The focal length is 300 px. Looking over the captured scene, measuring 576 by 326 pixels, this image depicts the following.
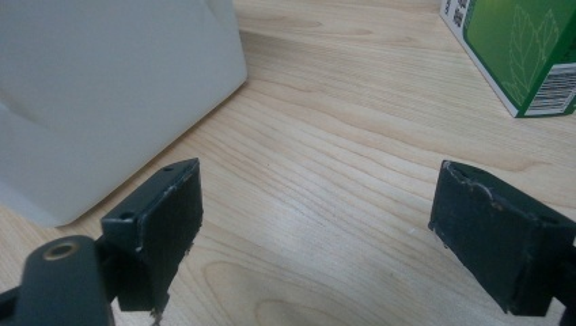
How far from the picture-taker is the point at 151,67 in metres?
0.15

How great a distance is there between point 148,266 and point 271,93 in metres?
0.17

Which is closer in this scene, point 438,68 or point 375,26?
point 438,68

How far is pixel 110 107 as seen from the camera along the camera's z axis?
14.1 centimetres

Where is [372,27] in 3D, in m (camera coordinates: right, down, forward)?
(0.075, -0.119, 0.259)

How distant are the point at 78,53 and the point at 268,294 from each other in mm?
126

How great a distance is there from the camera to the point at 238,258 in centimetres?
13.2

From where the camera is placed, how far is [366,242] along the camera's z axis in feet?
0.42

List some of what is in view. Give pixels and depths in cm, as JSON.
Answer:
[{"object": "carton", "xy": [523, 48], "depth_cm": 15.3}, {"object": "box wall", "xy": [102, 87], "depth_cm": 13.4}]

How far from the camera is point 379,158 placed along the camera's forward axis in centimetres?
16.0

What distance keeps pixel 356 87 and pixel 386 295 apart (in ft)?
0.45

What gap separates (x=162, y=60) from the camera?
15.4 centimetres

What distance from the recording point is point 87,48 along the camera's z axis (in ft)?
0.40

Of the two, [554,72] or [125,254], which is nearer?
[125,254]

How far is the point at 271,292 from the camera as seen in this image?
0.12 metres

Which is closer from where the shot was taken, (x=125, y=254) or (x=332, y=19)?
(x=125, y=254)

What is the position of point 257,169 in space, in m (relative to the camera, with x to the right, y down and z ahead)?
(-0.017, 0.004, 0.166)
